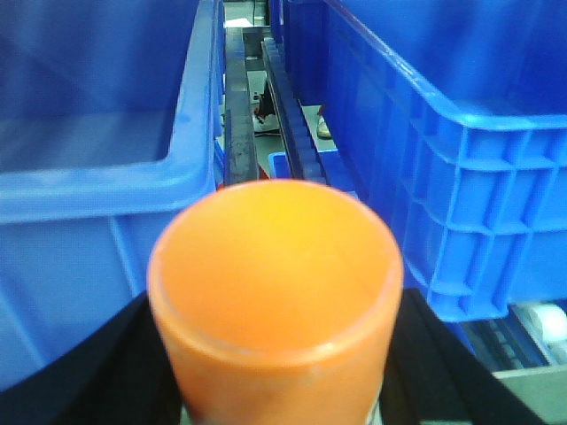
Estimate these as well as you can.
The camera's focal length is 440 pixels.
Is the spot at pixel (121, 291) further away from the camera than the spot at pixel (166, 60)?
Nope.
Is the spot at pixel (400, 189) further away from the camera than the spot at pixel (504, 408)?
Yep.
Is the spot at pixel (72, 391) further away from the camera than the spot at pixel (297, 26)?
Nope.
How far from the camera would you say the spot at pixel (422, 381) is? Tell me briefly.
7.6 cm or so.
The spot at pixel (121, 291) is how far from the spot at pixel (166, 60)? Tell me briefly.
Just about 42.7 cm.
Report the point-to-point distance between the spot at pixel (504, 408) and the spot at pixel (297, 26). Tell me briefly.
roughly 61.8 cm
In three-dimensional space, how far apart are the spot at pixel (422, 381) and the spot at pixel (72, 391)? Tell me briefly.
5.7 cm or so.
